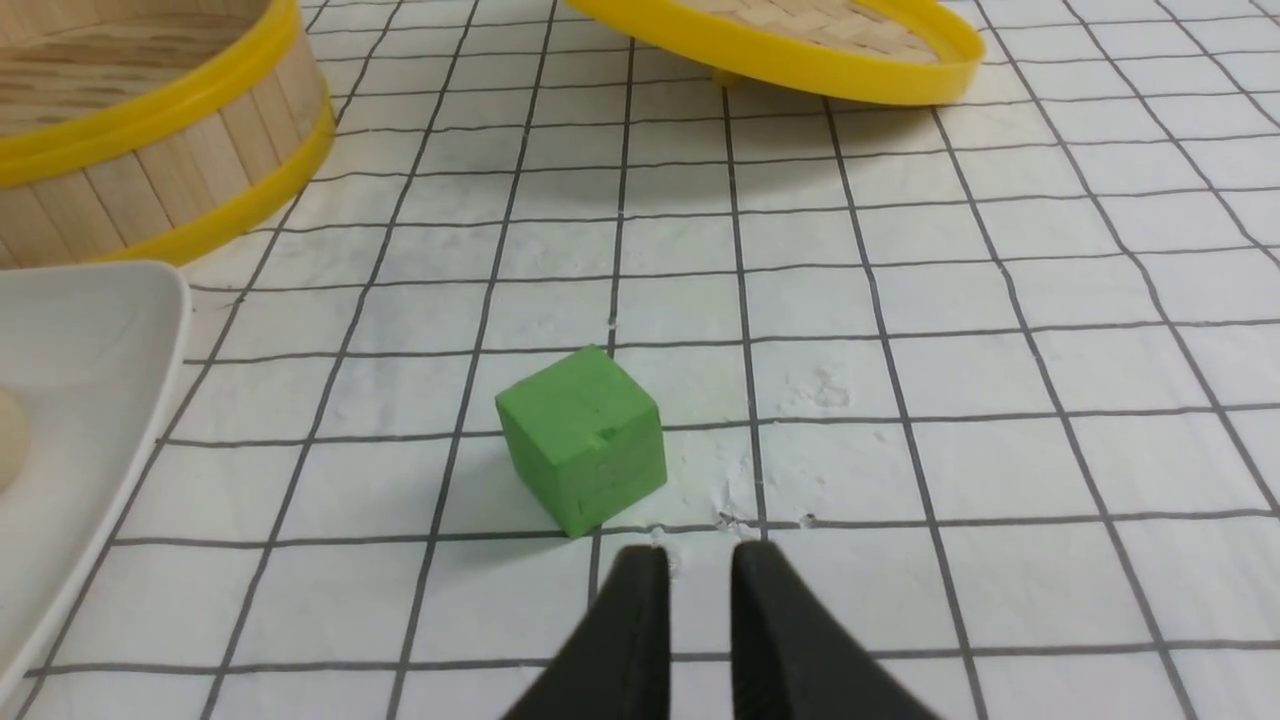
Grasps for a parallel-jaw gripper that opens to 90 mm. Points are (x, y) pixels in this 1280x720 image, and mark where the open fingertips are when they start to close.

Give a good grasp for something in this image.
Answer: [[474, 413], [719, 519]]

